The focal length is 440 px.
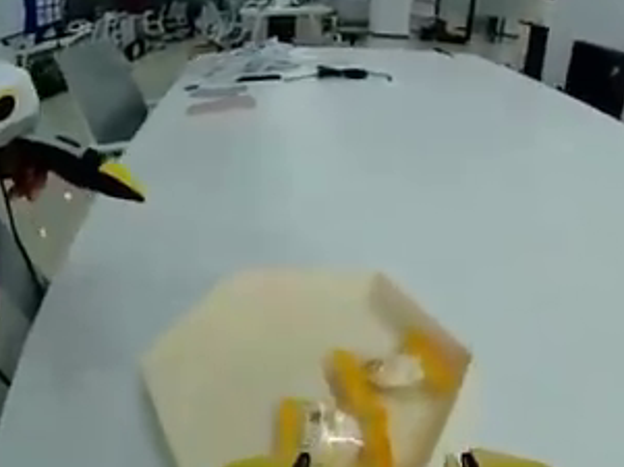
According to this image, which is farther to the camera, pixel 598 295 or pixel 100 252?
pixel 100 252

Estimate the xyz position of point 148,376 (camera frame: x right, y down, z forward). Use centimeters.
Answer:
(-11.1, 9.1, 26.5)

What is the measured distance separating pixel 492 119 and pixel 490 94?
27.2 centimetres

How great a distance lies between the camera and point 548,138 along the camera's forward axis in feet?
2.546

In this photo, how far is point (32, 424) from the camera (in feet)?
0.852

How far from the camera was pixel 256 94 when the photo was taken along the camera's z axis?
1.010 m

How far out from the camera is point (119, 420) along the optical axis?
270 millimetres

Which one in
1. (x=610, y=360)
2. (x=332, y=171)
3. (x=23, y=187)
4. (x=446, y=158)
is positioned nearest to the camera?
(x=610, y=360)

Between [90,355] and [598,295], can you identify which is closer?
[90,355]

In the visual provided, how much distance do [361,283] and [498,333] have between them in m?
0.122

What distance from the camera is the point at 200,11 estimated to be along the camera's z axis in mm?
6242

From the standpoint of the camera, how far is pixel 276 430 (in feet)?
0.852

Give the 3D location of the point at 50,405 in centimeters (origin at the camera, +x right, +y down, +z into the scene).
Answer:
(-20.8, 12.4, 27.6)

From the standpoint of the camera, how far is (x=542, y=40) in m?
3.005

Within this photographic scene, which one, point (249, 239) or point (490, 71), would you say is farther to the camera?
point (490, 71)

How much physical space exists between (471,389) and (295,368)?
0.128m

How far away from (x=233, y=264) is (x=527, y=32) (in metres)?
3.906

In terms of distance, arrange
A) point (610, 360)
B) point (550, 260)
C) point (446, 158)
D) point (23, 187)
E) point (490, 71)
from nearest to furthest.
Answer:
point (610, 360), point (23, 187), point (550, 260), point (446, 158), point (490, 71)

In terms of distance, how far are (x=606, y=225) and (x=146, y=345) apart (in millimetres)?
551

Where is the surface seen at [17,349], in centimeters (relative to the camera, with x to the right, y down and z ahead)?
(-28.1, 9.9, 33.2)

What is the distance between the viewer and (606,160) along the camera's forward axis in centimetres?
69.0

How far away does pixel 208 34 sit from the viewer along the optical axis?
5.947 m

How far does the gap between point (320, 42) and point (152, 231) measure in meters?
5.340
